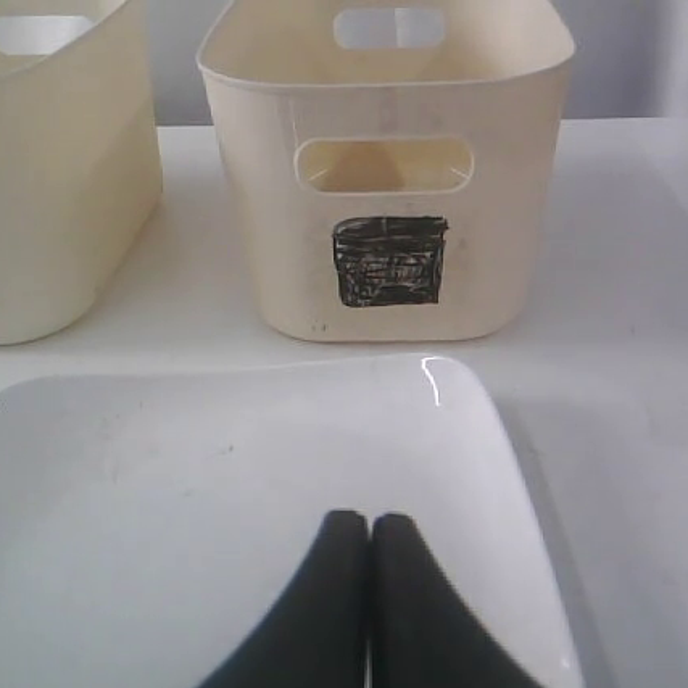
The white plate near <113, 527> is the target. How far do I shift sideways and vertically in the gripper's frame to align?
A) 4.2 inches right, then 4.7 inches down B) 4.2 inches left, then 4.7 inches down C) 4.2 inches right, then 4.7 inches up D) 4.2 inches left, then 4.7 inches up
B)
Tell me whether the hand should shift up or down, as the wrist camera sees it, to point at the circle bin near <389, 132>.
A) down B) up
B)
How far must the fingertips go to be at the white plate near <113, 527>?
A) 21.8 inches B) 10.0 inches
B)
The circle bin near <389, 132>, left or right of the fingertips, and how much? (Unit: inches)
0.5 inches right
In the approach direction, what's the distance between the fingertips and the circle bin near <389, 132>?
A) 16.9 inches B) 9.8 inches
B)
